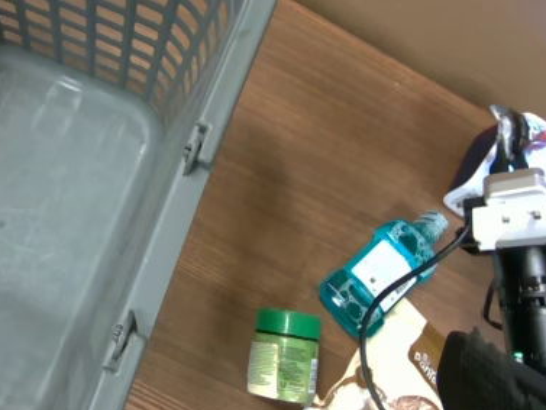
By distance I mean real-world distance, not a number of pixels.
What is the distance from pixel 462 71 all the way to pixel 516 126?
0.600 ft

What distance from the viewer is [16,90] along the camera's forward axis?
47.6 centimetres

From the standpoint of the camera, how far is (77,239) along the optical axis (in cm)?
46.3

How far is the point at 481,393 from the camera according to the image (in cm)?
8.7

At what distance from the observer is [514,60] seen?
59.7 cm

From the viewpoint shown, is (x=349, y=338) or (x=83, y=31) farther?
(x=349, y=338)

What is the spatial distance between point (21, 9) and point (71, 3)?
7.5 cm

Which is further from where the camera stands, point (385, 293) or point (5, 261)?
point (385, 293)

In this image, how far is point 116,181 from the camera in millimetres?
489

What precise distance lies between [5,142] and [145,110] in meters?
0.153

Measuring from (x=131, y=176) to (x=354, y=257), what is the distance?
10.72 inches

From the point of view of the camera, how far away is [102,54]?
44.8 cm

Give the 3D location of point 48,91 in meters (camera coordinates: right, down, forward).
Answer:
(-0.247, -0.125, 0.486)

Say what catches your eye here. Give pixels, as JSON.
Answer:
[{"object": "basket", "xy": [226, 68]}]

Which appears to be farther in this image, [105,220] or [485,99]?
[485,99]

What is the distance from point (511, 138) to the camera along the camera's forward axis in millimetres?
483

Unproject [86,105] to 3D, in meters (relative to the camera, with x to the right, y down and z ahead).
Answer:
(-0.207, -0.111, 0.497)

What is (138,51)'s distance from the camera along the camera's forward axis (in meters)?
0.412
